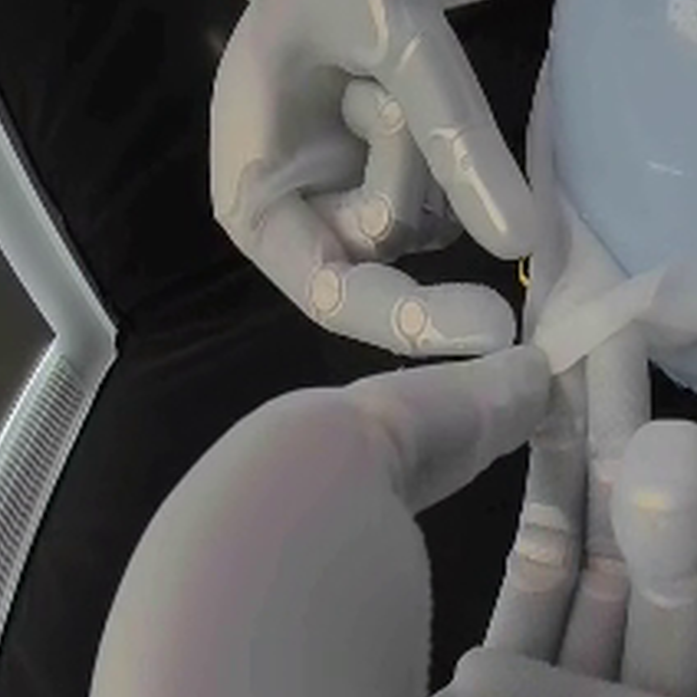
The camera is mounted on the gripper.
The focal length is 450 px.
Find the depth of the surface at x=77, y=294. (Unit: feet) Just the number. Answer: 4.6
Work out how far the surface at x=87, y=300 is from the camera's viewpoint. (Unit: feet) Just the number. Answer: 4.7
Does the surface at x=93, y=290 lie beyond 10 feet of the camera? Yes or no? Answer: No
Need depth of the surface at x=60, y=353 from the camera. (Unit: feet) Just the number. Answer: 4.4
